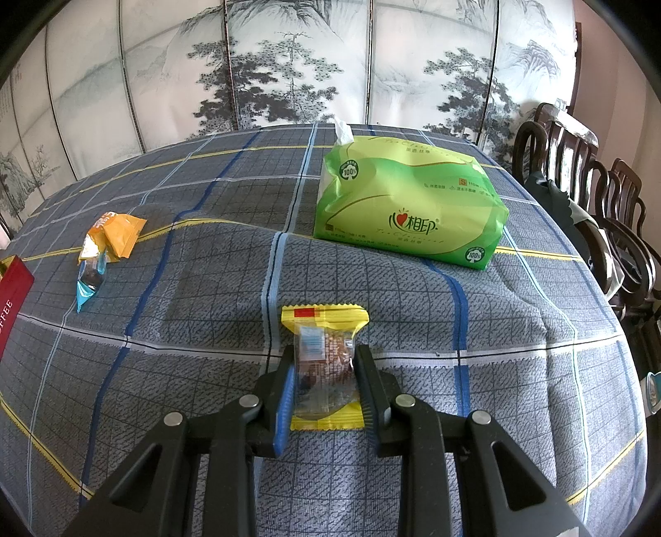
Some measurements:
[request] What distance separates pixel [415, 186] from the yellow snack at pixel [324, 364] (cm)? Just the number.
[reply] 12.3
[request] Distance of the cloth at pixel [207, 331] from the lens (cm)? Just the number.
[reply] 13.4
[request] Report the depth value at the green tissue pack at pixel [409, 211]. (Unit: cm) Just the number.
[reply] 14.9
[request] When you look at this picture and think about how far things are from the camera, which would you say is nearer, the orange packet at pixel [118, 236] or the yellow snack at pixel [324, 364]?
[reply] yellow snack
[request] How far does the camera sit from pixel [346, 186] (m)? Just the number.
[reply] 0.158
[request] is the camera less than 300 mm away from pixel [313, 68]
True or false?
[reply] false
